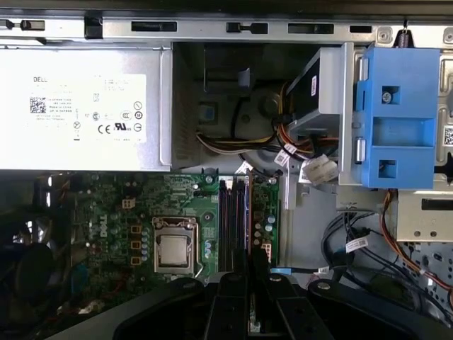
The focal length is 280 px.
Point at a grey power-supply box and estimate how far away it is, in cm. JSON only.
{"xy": [92, 108], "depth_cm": 17.6}
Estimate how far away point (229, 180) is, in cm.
30.5
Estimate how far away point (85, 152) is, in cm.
17.8
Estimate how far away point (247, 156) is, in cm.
32.7
